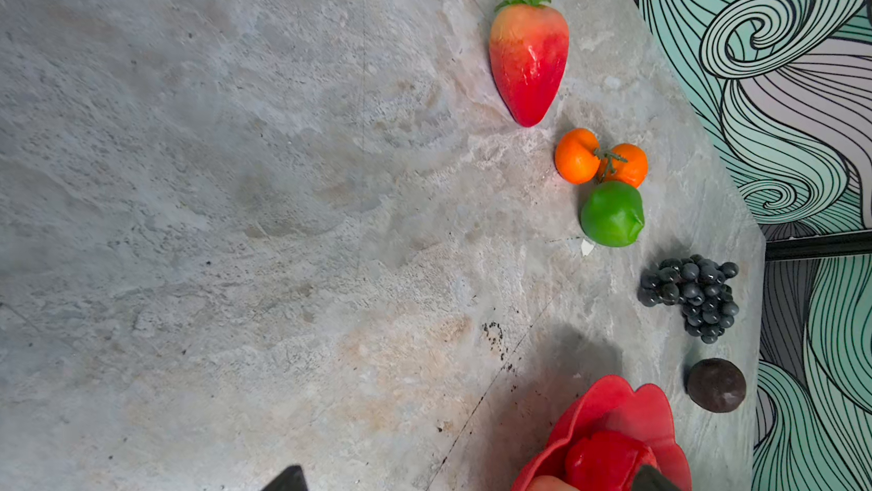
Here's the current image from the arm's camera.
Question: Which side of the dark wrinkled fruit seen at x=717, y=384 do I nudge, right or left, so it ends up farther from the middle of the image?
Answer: left

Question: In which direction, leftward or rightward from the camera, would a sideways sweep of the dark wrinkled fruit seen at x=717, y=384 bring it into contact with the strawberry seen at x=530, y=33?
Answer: leftward

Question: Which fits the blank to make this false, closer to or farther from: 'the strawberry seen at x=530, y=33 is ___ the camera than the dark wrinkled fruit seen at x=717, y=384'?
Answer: farther from

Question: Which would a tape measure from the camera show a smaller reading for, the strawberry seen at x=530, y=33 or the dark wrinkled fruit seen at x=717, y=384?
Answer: the strawberry

